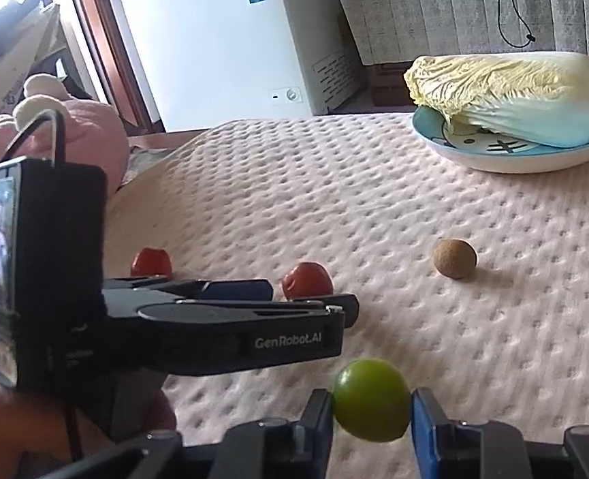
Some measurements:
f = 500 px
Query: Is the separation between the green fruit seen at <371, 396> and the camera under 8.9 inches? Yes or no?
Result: yes
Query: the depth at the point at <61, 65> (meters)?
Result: 1.302
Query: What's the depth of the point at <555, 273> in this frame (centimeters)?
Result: 27.5
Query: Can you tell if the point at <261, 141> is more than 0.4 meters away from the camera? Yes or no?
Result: yes
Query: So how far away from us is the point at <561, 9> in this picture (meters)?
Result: 1.353
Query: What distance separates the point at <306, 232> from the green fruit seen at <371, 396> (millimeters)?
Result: 272
